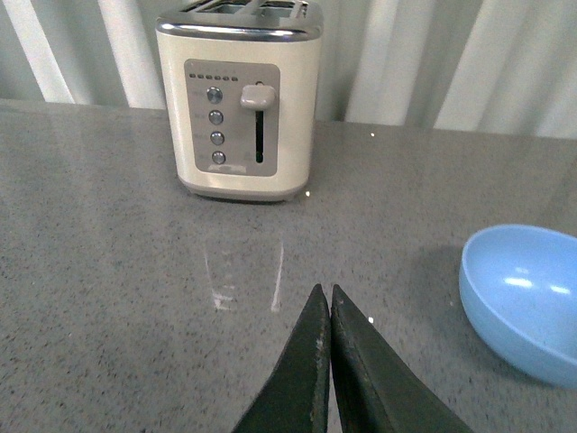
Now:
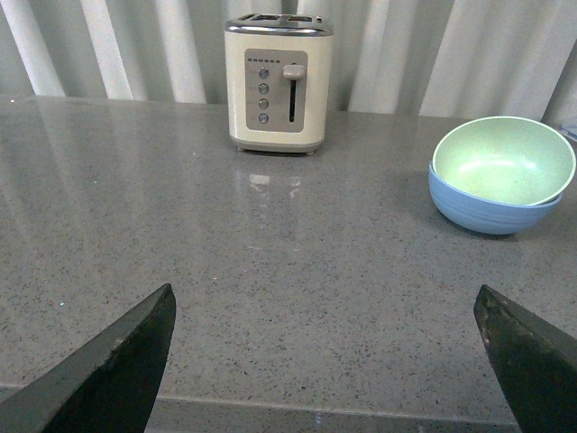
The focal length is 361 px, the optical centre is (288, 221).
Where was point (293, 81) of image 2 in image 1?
[258, 111]
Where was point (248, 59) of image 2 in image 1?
[190, 75]
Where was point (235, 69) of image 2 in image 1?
[173, 87]
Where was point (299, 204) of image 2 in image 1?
[262, 307]
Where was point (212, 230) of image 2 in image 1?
[114, 374]
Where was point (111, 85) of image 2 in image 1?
[45, 84]
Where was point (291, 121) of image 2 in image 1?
[259, 161]
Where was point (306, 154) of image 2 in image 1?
[283, 201]
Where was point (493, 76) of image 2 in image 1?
[533, 79]
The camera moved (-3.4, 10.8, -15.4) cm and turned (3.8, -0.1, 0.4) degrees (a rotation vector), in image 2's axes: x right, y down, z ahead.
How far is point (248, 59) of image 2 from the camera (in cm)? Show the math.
Same point in image 1: (190, 75)
Lens distortion: small
With the camera's turn undone = (190, 75) rotated by (-3.8, 0.1, -0.4) degrees = (192, 103)
Parallax in x = 192 - 248 = -56 px
Pixels from centre = 192 - 288 = -96 px
Depth = (focal length * move right - pixels from centre * move ahead) / parallax = (361 * (-3.4) - (-96) * (-15.4)) / (-56) = (-1227.4 - 1478.4) / (-56) = -2705.8 / (-56) = 48.3 cm
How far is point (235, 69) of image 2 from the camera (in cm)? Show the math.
Same point in image 1: (173, 87)
Lens distortion: small
With the camera's turn undone = (173, 87) rotated by (-3.8, 0.1, -0.4) degrees = (175, 114)
Parallax in x = 175 - 235 = -60 px
Pixels from centre = 175 - 288 = -113 px
Depth = (focal length * move right - pixels from centre * move ahead) / parallax = (361 * (-3.4) - (-113) * (-15.4)) / (-60) = (-1227.4 - 1740.2) / (-60) = -2967.6 / (-60) = 49.5 cm
